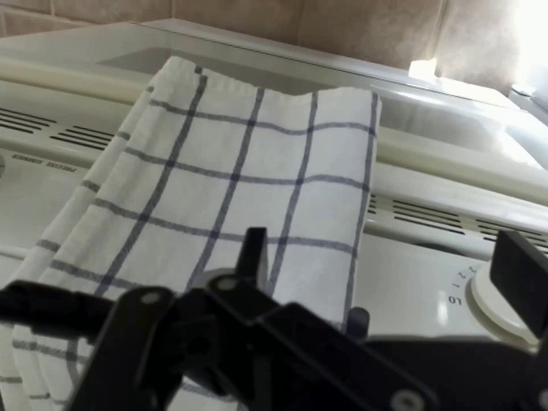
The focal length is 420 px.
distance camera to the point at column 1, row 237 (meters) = 0.226
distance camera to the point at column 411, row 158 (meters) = 0.281
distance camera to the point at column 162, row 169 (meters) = 0.260
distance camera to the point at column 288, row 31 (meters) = 0.982
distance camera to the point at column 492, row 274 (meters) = 0.158
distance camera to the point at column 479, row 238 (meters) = 0.275
